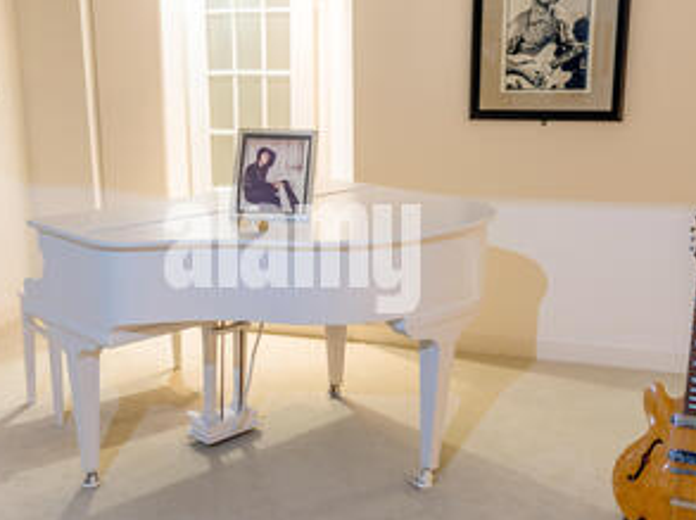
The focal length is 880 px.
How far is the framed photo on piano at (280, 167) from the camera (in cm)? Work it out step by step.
Edge pixels: (275, 129), (275, 213)
True size ≈ 25.8 cm
Size in the image = 213 − 129 = 84 px
Depth = focal length × true size ÷ size in the image = 880 × 25.8 ÷ 84 = 270.3 cm
